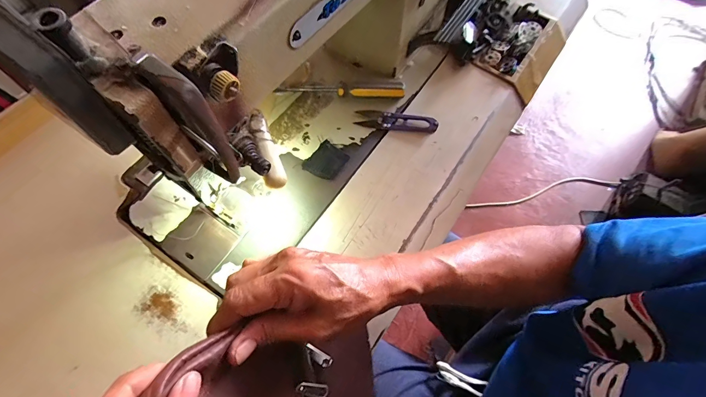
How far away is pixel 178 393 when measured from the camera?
18.1 centimetres

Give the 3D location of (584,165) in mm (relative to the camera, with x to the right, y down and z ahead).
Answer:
(898, -128, 1332)

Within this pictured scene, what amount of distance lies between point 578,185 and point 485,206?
1.216ft

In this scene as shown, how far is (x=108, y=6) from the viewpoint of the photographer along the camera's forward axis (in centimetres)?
19.4

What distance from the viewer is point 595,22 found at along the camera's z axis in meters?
1.579

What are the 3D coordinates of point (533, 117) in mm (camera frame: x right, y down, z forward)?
(727, -324, 1385)

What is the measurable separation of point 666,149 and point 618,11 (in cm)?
74.0

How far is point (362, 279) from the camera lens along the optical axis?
0.250 m

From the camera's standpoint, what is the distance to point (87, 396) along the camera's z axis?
0.305 m

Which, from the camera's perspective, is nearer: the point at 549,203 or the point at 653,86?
the point at 549,203

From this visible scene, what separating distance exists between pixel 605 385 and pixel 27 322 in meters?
0.507

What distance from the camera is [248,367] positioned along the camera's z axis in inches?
9.44

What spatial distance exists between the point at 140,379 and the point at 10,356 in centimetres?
25.3

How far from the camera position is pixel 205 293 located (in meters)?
0.343

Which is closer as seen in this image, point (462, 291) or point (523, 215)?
point (462, 291)

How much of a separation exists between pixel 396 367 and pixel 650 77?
1.853 metres

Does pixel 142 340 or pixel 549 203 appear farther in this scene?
pixel 549 203

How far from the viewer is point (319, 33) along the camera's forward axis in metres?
0.259

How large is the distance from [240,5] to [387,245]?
258mm

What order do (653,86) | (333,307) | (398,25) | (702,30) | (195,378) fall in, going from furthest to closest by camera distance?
(702,30) > (653,86) > (398,25) > (333,307) > (195,378)

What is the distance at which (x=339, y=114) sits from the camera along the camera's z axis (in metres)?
0.433

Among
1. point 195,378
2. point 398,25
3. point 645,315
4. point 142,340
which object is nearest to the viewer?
point 195,378

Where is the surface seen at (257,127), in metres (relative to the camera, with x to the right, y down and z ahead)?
(-0.080, -0.059, 0.288)
